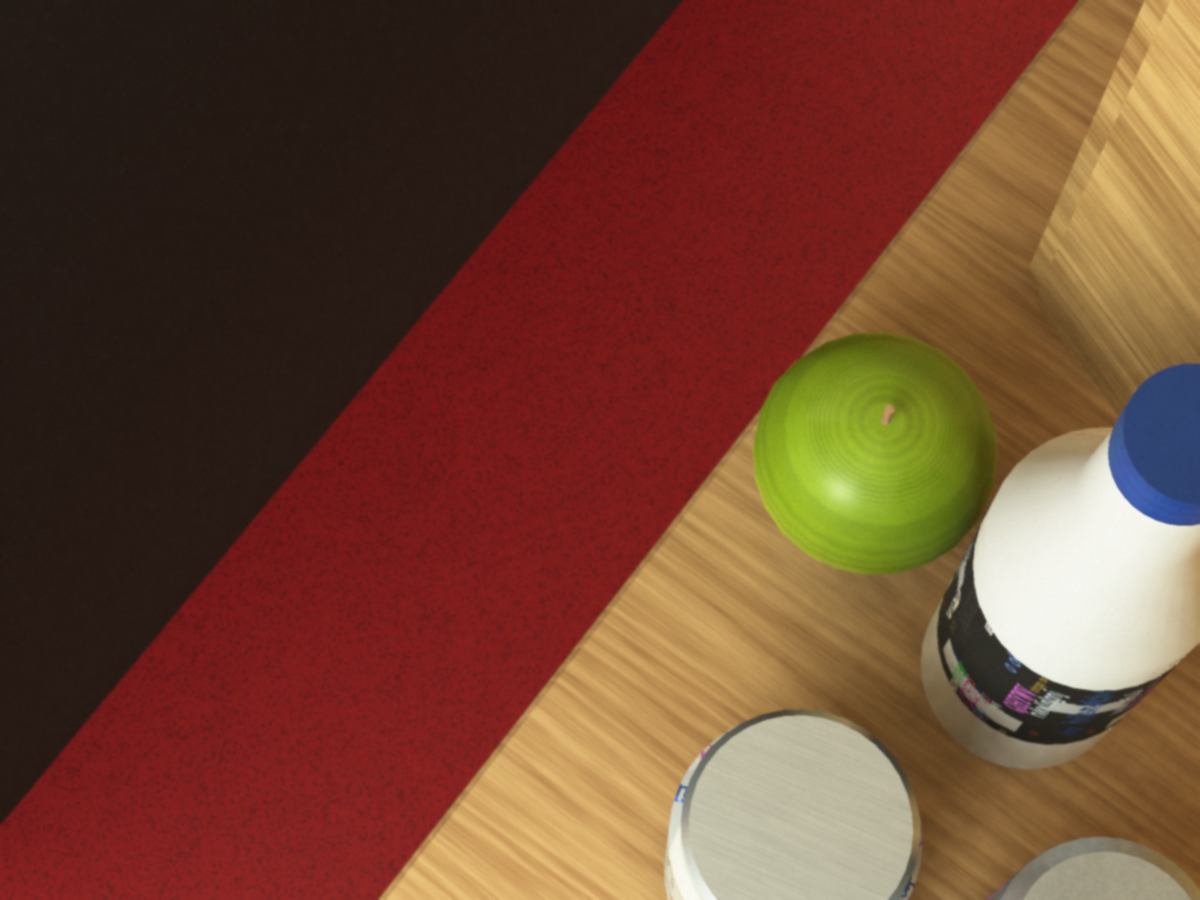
Quick one: depth of the bottle located at (1075, 585)?
Answer: ~578mm.
how far away is point (45, 865) from the camera in this shot
Answer: ~1605mm.
How far away from the viewer does point (805, 749) sit?
Answer: ~638mm.
Report the depth value at point (937, 598).
Answer: ~745mm.
